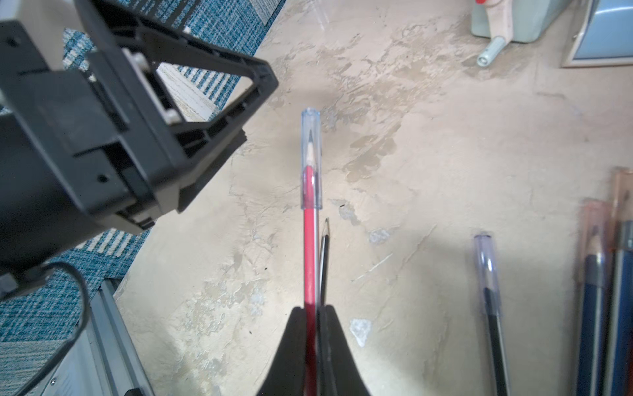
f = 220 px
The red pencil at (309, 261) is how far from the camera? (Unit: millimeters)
98 millimeters

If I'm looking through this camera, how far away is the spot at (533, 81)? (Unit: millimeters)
181 millimeters

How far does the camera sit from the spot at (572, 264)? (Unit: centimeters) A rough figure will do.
13 centimeters

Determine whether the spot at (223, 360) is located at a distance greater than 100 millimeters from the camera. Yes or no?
Yes

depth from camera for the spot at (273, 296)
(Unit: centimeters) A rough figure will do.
22 centimeters

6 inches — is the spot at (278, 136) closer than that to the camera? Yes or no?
No

